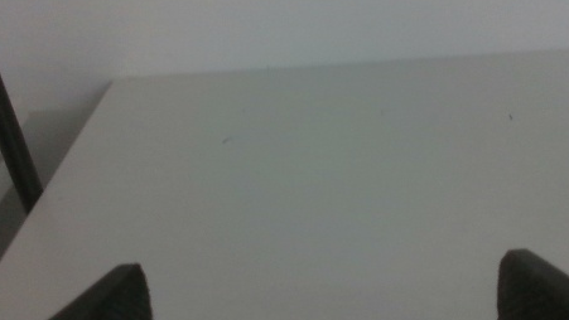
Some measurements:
Which object has the greater depth, the spot at pixel <14, 18> or the spot at pixel <428, 122>?
Between the spot at pixel <14, 18> and the spot at pixel <428, 122>, the object deeper in the scene is the spot at pixel <14, 18>.
What is the distance between the camera and the spot at pixel <228, 15> (millimetres)?
From the lens, the spot at pixel <228, 15> is about 625mm away.
How much distance separates the camera from the spot at pixel <327, 268> (millimetres)?
In this image, the depth of the spot at pixel <327, 268> is roughly 374mm.
I want to know how far the spot at pixel <327, 268> is from the spot at pixel <228, 15>. In millimetres, please.
The distance of the spot at pixel <327, 268> from the spot at pixel <228, 15> is about 351mm.
Tell me the distance from the viewpoint to the spot at pixel <269, 100>. In millimetres, please.
The depth of the spot at pixel <269, 100> is 601mm.
